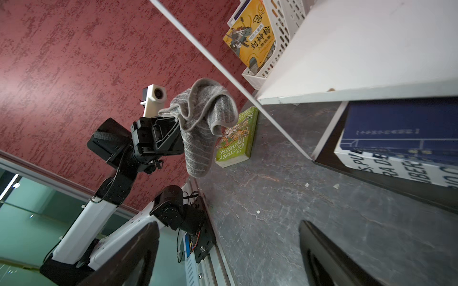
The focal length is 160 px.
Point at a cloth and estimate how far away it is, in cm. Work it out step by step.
Position in the image: (204, 108)
Endpoints: (183, 141), (234, 102)
Size in pixels = √((234 - 183)² + (141 - 102)²) = 64 px
Real size ≈ 10.8 cm
Depth = focal length · real size / size in pixels = 160 · 10.8 / 64 = 27.0 cm
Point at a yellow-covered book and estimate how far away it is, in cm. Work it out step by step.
Position in the image: (248, 38)
Endpoints: (237, 19), (273, 50)
Size in pixels = √((273 - 237)² + (50 - 19)²) = 48 px
Real size ≈ 15.2 cm
Depth = focal length · real size / size in pixels = 160 · 15.2 / 48 = 50.7 cm
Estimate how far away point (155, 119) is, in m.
0.309
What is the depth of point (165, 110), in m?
0.293
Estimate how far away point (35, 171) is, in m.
0.566
